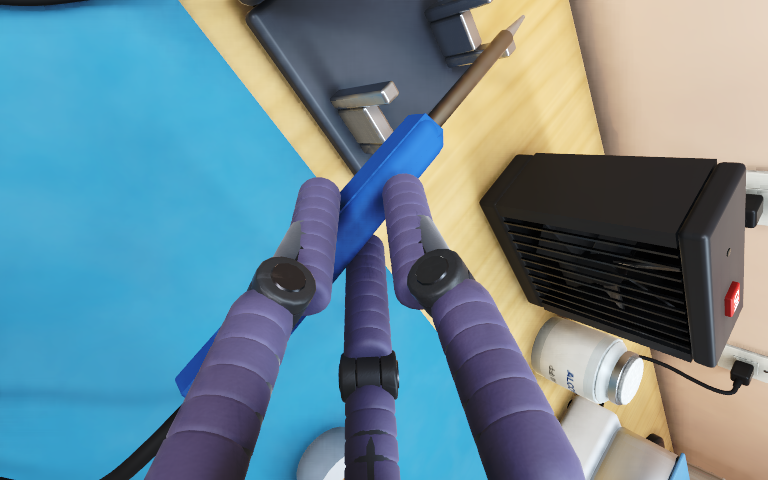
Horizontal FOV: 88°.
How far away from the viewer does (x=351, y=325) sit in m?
0.115

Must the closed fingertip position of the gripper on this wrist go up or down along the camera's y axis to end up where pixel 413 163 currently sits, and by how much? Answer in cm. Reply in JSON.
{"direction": "up", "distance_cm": 2.4}

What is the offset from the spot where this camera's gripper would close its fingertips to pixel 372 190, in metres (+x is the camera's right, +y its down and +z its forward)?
(0.003, -0.014, 0.003)

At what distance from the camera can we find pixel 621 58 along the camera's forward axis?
15.23 inches

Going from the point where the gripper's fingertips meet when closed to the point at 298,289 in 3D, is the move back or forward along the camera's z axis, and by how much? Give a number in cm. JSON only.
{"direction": "back", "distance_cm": 4.3}

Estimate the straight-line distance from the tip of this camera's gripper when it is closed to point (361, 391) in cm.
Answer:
4.9

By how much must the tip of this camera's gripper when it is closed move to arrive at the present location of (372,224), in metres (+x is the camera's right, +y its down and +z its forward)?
(0.003, -0.003, 0.004)

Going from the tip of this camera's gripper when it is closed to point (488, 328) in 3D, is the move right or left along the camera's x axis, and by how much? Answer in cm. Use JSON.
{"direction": "right", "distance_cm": 2.6}

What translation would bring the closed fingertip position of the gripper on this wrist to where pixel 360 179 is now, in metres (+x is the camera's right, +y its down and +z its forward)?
(-0.001, -0.018, 0.008)

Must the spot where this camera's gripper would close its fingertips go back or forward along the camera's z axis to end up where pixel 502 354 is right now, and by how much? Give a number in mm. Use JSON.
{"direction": "back", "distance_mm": 60}

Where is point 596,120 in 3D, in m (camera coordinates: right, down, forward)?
(0.233, -0.131, 0.436)

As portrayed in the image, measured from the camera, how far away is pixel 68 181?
171mm

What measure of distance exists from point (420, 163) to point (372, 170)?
18 mm

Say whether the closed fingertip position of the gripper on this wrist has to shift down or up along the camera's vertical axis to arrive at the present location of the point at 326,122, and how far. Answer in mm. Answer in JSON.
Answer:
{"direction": "up", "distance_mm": 64}

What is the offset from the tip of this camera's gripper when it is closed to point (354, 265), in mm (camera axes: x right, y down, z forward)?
(-3, 11, 3)

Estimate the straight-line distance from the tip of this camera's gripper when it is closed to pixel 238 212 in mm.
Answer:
114

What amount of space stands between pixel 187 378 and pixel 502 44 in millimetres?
168

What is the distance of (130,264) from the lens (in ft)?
0.626

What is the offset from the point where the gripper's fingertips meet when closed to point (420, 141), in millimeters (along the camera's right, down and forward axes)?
(20, -32, 11)
